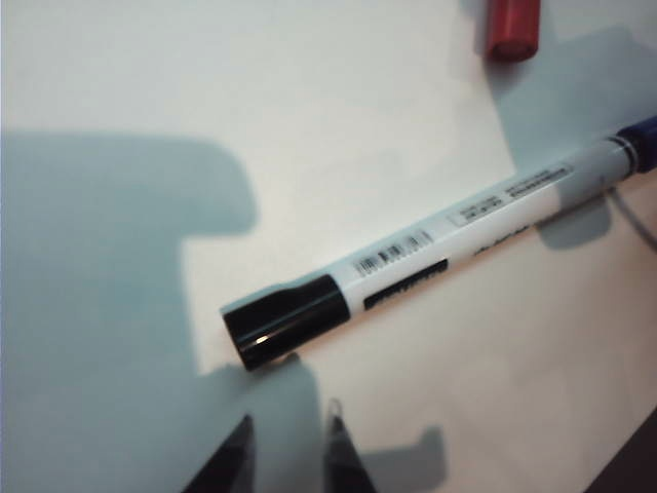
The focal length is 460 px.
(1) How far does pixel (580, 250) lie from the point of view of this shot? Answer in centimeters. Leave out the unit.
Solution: 16.1
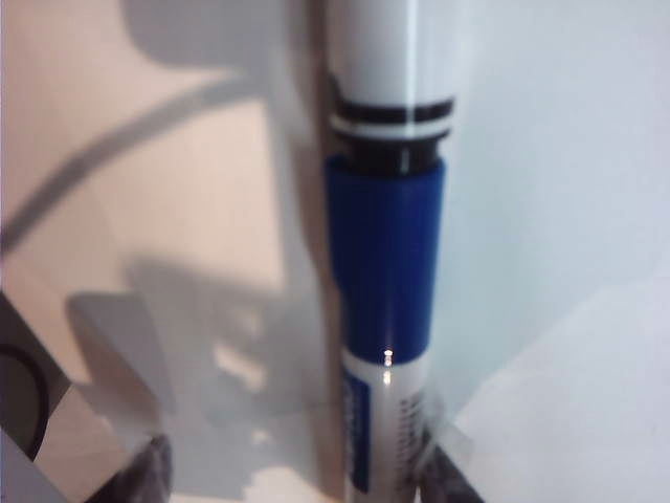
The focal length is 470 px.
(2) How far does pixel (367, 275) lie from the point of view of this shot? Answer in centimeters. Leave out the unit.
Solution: 7.3
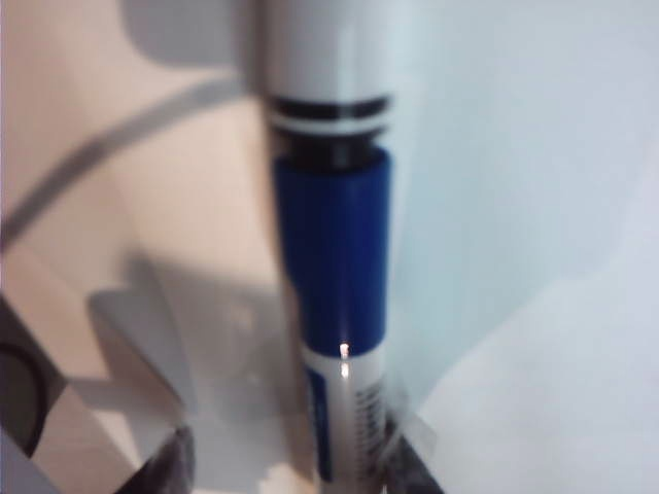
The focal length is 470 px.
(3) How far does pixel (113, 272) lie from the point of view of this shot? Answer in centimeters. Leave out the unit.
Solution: 9.4
